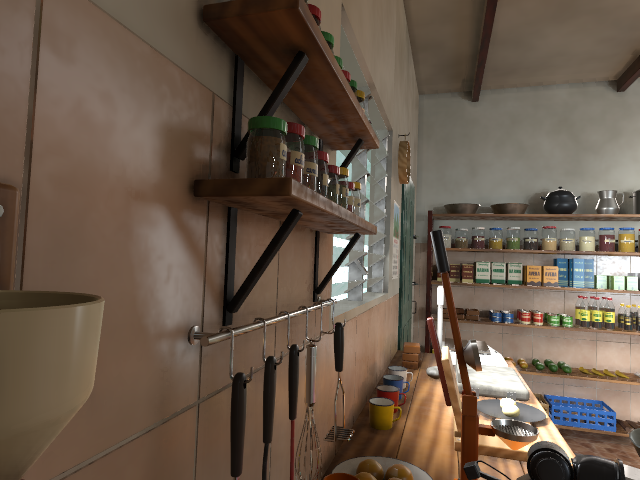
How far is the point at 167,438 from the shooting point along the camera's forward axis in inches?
19.04

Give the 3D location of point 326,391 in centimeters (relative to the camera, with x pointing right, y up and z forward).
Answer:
(1.7, -40.4, 113.3)

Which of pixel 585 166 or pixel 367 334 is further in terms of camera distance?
pixel 585 166

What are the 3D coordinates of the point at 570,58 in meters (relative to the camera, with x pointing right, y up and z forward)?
(2.001, 1.450, 3.394)

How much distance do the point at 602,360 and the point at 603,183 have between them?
1.531 metres

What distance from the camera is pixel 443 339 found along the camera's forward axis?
4022 millimetres

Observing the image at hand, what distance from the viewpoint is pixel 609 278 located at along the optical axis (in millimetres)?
3481

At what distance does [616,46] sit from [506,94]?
937 millimetres

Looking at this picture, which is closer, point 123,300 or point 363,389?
point 123,300

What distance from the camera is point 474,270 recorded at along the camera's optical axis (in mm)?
3794

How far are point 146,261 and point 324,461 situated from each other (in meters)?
0.908

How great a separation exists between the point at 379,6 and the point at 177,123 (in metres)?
1.671

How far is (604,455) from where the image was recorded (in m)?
3.150

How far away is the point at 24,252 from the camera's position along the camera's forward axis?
316 mm

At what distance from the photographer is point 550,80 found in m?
3.800

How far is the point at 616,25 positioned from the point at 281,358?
351.8 cm

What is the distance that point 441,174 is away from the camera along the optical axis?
4.120 m

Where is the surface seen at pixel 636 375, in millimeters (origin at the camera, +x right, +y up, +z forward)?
(2575, -1102, 3457)

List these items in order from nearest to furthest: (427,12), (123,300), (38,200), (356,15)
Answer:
(38,200) < (123,300) < (356,15) < (427,12)

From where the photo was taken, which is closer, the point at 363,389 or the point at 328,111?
the point at 328,111

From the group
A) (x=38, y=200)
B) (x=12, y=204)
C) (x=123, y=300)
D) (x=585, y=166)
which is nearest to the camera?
(x=12, y=204)

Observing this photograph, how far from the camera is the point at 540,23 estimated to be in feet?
9.604

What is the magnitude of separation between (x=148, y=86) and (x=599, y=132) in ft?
14.154
